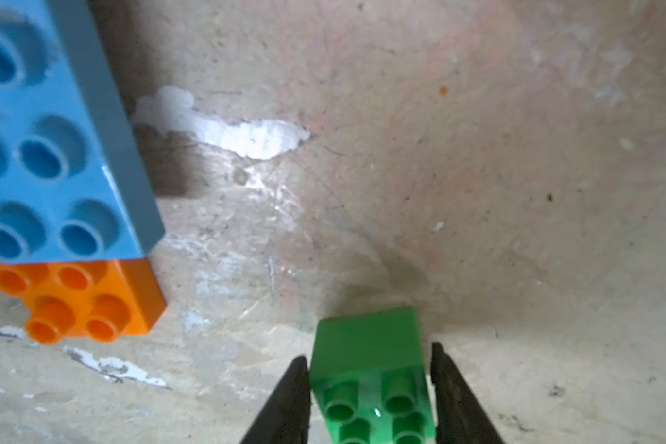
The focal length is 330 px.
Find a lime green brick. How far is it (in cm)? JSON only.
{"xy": [366, 369], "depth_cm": 8.7}
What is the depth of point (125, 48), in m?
0.073
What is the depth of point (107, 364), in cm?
11.6
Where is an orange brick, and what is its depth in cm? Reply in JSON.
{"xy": [100, 301], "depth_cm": 9.0}
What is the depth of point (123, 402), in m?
0.124
